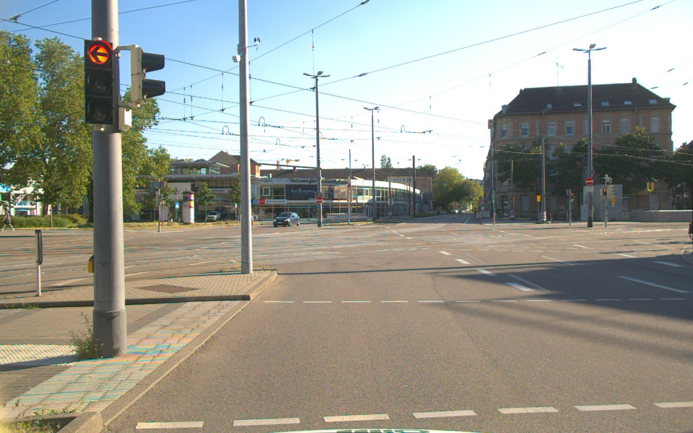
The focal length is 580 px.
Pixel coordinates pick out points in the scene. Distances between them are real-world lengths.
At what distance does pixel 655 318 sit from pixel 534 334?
263cm

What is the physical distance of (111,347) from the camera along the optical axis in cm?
609

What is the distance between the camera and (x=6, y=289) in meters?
12.0

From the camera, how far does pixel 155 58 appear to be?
245 inches

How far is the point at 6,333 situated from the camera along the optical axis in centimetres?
764

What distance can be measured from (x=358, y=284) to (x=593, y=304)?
480 centimetres

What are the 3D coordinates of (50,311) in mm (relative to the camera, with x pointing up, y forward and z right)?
(-1507, 9330, -4835)

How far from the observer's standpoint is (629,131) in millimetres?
78864

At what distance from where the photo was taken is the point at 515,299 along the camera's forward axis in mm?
10863

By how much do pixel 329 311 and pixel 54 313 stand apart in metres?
4.30

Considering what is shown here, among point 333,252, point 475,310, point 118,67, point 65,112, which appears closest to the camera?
point 118,67

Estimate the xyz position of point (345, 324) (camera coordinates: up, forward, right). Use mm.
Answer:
(-1498, 8213, -86)

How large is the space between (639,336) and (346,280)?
701 centimetres

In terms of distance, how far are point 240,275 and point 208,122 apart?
1415 centimetres

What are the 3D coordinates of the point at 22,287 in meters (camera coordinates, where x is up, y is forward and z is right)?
(-1.51, 12.38, -7.01)

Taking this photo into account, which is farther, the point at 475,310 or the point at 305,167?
the point at 305,167

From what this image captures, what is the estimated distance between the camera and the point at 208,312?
899 centimetres

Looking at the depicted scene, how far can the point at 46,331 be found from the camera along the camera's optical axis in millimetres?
7706

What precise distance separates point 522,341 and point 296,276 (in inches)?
301

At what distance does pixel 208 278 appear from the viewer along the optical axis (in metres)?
12.6

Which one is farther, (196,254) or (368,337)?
(196,254)

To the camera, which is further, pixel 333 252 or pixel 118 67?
pixel 333 252

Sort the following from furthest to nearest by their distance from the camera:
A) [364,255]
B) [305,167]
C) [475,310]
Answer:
[305,167], [364,255], [475,310]
